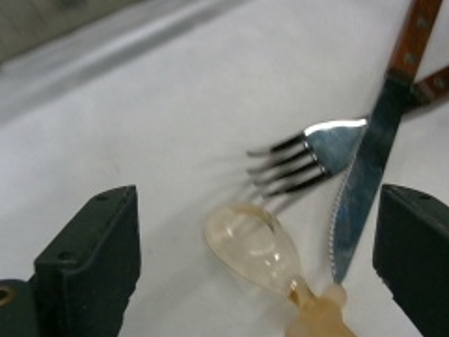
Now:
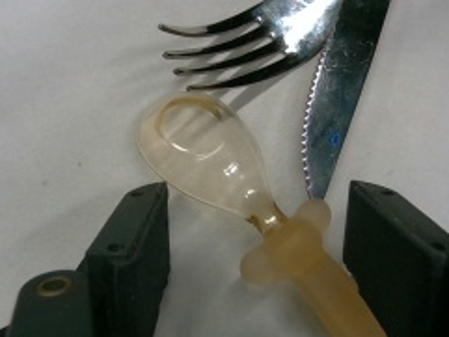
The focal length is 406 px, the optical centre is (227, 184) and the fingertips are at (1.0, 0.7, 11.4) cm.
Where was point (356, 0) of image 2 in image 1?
[370, 137]
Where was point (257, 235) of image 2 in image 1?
[293, 308]
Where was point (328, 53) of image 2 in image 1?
[350, 174]
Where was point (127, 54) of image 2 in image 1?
[209, 163]
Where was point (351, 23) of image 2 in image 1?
[367, 153]
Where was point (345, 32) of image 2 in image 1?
[363, 160]
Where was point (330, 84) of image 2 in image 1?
[350, 198]
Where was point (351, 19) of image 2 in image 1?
[365, 151]
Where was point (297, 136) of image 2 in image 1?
[324, 234]
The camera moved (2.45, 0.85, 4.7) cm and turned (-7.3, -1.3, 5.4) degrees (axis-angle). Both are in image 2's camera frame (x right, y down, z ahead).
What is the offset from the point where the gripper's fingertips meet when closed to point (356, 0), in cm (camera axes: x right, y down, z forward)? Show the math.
Same point in image 1: (370, 137)
Lens distortion: small
Without the rotation = (370, 137) rotated by (7.3, 1.3, -5.4) degrees = (377, 69)
Parallax in y = 69 - 0 = 69 px
Pixels from centre = 69 - 184 = -115 px
Depth = (focal length × move down - pixels from centre × move ahead) / parallax = (406 × 0.85 - (-115) × 4.7) / 69 = (345.1 - (-540.5)) / 69 = 885.6 / 69 = 12.8 cm
Right of the camera = (x - centre x) × depth / focal length = (356 - 227) × 12.8 / 406 = 4.1 cm
Down from the camera = (y - centre y) × depth / focal length = (0 - 184) × 12.8 / 406 = -5.8 cm
Offset = (right, down, depth) - fingertips = (4.1, -5.8, 12.8) - (1.0, 0.7, 11.4) = (3.1, -6.5, 1.4) cm
Would closing now pinch that exact spot? no
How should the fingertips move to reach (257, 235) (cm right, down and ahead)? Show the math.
Same point in image 1: (293, 308)
Lens distortion: small
Without the rotation = (293, 308) rotated by (7.3, 1.3, -5.4) degrees = (309, 247)
Parallax in x = 309 - 257 = 52 px
Pixels from centre = 309 - 227 = 82 px
Depth = (focal length × move right - pixels from centre × move ahead) / parallax = (406 × 2.45 - 82 × 4.7) / 52 = (994.7 - 385.4) / 52 = 609.3 / 52 = 11.7 cm
Right of the camera = (x - centre x) × depth / focal length = (257 - 227) × 11.7 / 406 = 0.9 cm
Down from the camera = (y - centre y) × depth / focal length = (235 - 184) × 11.7 / 406 = 1.5 cm
Offset = (right, down, depth) - fingertips = (0.9, 1.5, 11.7) - (1.0, 0.7, 11.4) = (-0.1, 0.8, 0.3) cm
Would closing now pinch that exact spot? yes
